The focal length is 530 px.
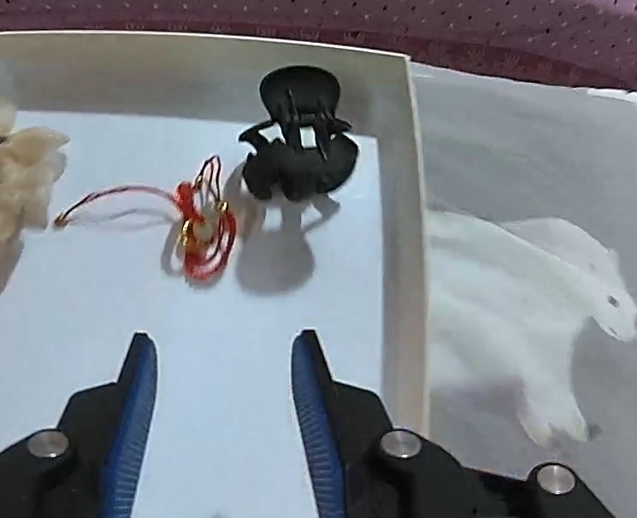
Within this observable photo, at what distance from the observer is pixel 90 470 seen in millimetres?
71

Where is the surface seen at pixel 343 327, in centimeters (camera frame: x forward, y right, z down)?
(20.9, 1.0, 2.7)

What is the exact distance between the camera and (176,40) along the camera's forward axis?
20.5 centimetres

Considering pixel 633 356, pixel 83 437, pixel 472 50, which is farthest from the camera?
pixel 472 50

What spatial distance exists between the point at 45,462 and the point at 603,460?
0.748 ft

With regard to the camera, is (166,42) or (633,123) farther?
(633,123)

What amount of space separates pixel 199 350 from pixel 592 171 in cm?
21.7

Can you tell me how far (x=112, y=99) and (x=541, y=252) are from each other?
21.3 cm

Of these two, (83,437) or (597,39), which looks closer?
(83,437)

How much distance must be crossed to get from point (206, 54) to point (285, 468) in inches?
6.80

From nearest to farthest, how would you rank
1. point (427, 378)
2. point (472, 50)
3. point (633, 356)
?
point (427, 378) < point (633, 356) < point (472, 50)

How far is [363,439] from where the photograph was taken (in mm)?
84

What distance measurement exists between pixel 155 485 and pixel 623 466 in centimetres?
20.6

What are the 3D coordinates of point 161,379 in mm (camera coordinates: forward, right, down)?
(191, -58, 47)

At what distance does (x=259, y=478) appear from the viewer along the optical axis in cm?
18.5

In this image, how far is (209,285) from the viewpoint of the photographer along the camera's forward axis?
0.206 meters

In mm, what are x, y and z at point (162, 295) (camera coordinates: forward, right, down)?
(202, -61, 15)

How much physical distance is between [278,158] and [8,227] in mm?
109

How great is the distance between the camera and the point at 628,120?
275 mm

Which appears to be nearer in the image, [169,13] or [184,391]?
[184,391]

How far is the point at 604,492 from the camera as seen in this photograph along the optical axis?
19.9cm

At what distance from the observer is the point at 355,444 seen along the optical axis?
0.083 m

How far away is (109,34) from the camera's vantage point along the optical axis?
0.200 m
